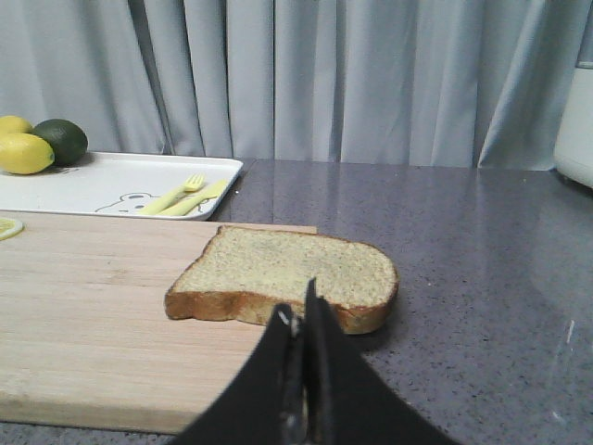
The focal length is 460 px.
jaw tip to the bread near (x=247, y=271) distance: 7.6 inches.
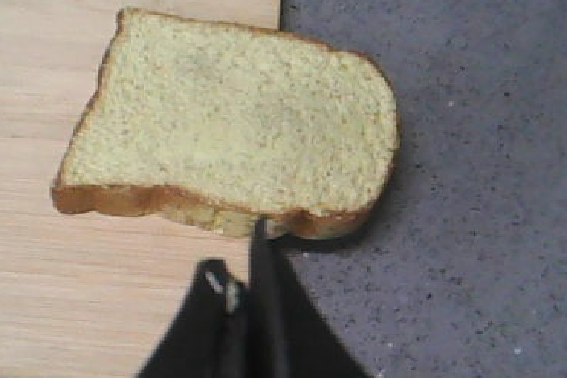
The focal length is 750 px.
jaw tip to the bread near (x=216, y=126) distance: 8.6 inches.
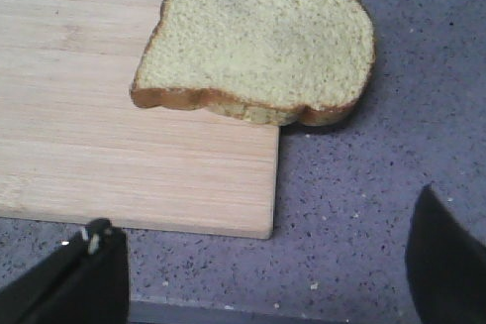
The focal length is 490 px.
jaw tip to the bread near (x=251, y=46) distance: 8.0 inches.
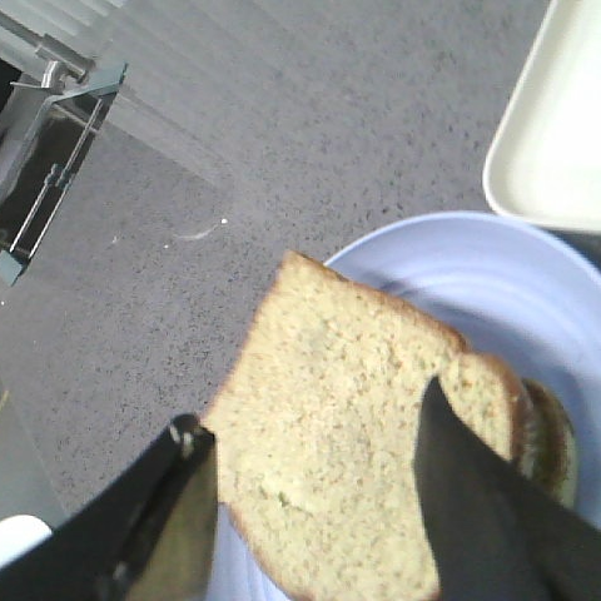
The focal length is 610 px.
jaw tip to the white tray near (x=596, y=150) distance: 7.9 inches.
